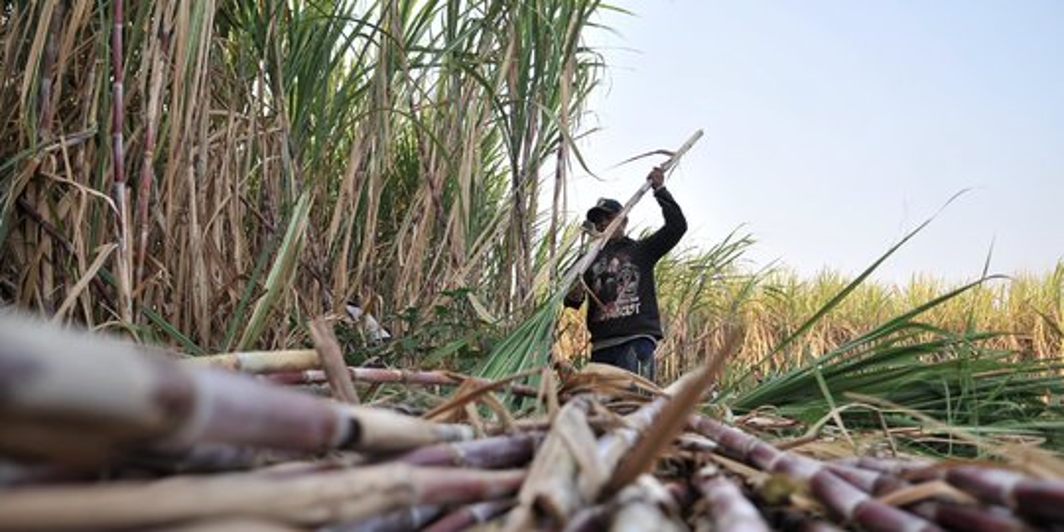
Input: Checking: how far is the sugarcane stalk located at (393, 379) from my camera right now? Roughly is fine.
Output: About 3.1 meters from the camera.
